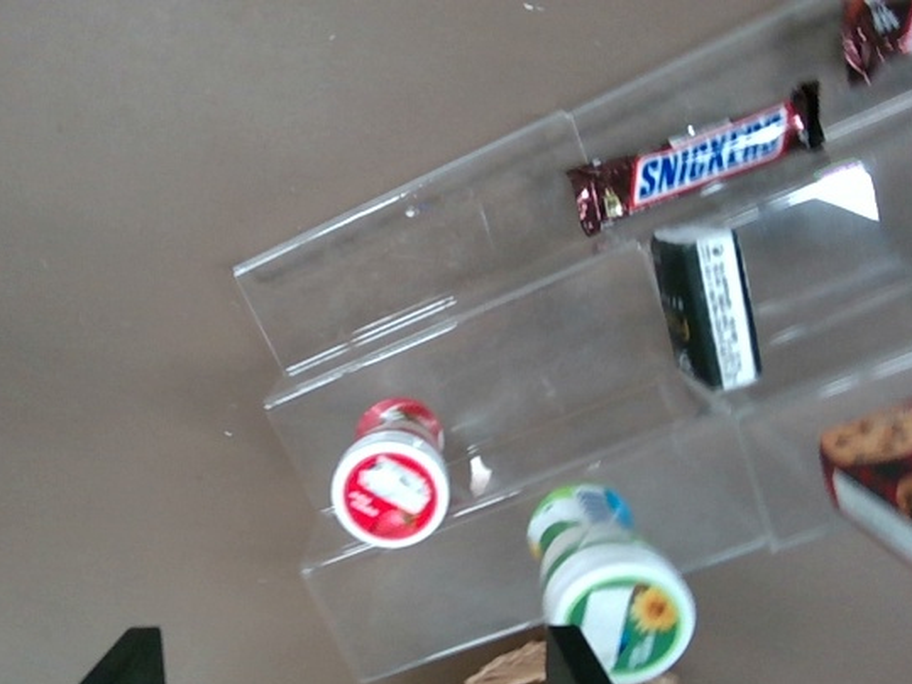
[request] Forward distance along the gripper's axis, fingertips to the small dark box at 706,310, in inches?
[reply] 6.3 inches
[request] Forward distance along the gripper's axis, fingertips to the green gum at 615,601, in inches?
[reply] 3.5 inches
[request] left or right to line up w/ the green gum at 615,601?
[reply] right
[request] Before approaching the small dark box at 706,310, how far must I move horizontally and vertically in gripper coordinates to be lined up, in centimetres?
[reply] right: 15.3 centimetres / up: 7.9 centimetres
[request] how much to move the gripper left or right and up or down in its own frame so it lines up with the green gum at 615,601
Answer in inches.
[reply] right: 3.6 inches / down: 1.3 inches
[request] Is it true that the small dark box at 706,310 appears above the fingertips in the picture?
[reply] yes
